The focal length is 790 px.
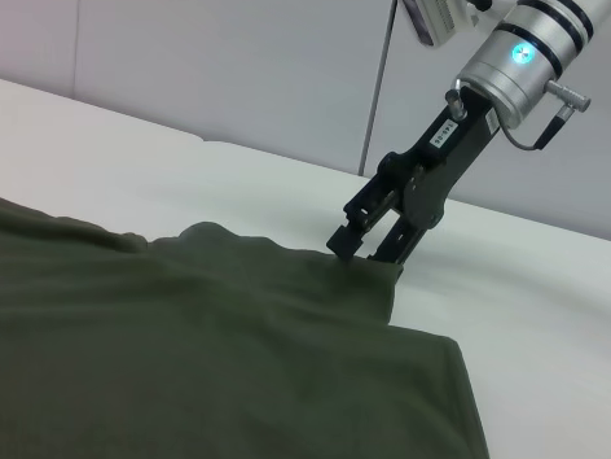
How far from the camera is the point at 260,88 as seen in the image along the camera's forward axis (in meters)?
0.861

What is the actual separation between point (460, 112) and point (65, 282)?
0.282m

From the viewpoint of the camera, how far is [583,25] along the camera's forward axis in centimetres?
52.7

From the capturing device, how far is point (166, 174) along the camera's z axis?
0.736 meters

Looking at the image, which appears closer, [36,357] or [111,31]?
[36,357]

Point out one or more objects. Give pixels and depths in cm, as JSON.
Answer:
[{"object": "pale wall", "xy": [233, 35], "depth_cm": 85.5}]

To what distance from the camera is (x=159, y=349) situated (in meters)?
0.429

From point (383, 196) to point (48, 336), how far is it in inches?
9.53

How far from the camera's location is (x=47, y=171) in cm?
68.4

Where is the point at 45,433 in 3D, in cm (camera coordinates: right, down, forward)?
(-11.3, 8.9, 34.8)

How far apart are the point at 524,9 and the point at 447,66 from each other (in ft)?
0.828

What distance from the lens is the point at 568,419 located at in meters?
0.436

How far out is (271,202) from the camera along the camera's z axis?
2.326ft

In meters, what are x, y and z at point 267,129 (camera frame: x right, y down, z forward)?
(-0.042, -0.111, 0.872)

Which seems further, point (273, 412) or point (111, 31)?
point (111, 31)

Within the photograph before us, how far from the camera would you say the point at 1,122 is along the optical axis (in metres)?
0.805

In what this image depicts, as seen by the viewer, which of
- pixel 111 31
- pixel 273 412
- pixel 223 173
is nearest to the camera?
pixel 273 412

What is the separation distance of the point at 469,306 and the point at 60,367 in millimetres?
289
